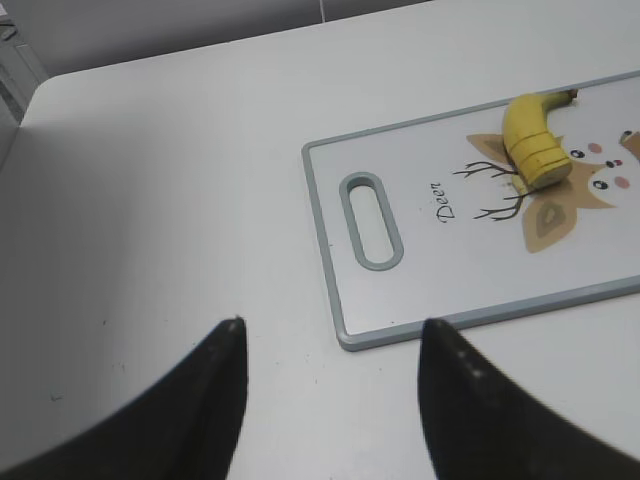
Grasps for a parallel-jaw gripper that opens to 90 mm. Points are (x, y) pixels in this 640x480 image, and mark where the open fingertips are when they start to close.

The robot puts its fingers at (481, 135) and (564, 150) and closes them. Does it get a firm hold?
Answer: Yes

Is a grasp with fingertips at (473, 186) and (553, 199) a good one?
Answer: No

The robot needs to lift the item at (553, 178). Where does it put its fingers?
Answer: [[474, 148], [581, 162]]

